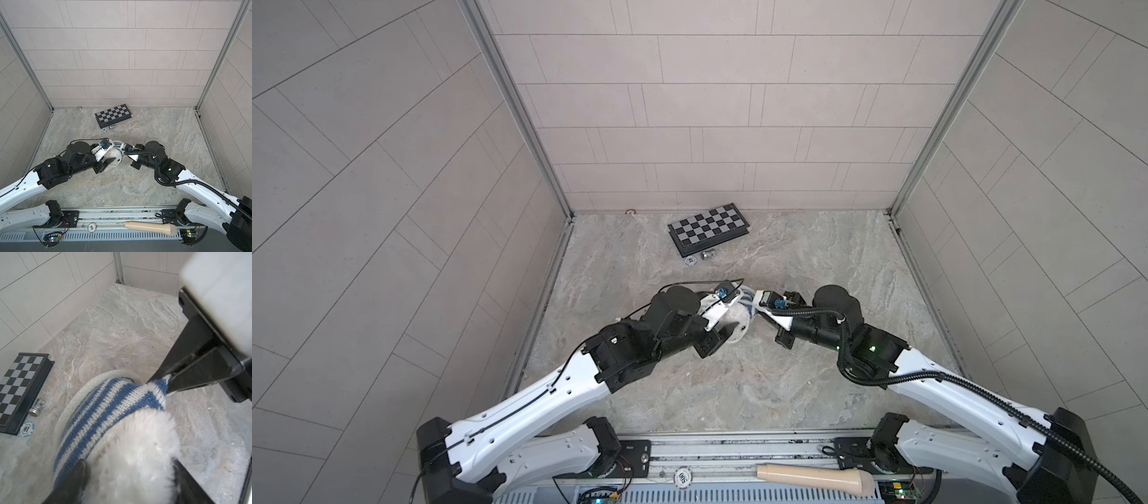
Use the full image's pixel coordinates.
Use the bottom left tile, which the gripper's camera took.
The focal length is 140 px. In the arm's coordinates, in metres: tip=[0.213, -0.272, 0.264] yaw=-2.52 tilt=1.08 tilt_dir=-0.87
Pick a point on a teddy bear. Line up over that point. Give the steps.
Teddy bear: pixel (135, 457)
Spot straight below the gripper: (126, 466)
Error right in the image ≈ 0.008 m
Error up in the image ≈ 0.002 m
Image right, in the arm's axes = (cos(yaw), sin(yaw)) = (cos(-2.52), sin(-2.52)) = (-0.813, -0.582)
Image up, in the arm's axes = (-sin(yaw), cos(yaw)) = (0.582, -0.813)
Move = error right × image right + error up × image up = 0.008 × (-0.813, -0.582) + 0.002 × (0.582, -0.813) = (-0.005, -0.006) m
Target = tip + move = (0.213, -0.272) + (-0.005, -0.006) = (0.208, -0.278) m
Length of the move = √((-0.005)² + (-0.006)²) = 0.008 m
Already lined up (within 0.02 m)? 0.008 < 0.02, so yes
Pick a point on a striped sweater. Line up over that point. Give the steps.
Striped sweater: pixel (106, 406)
Spot straight below the gripper: (126, 466)
Error right in the image ≈ -0.012 m
Error up in the image ≈ 0.035 m
Image right, in the arm's axes = (cos(yaw), sin(yaw)) = (cos(-2.52), sin(-2.52)) = (-0.813, -0.582)
Image up, in the arm's axes = (-sin(yaw), cos(yaw)) = (0.582, -0.813)
Move = error right × image right + error up × image up = -0.012 × (-0.813, -0.582) + 0.035 × (0.582, -0.813) = (0.030, -0.021) m
Target = tip + move = (0.213, -0.272) + (0.030, -0.021) = (0.243, -0.293) m
Length of the move = √(0.030² + (-0.021)²) = 0.037 m
Already lined up (within 0.02 m)? 0.037 ≥ 0.02, so no
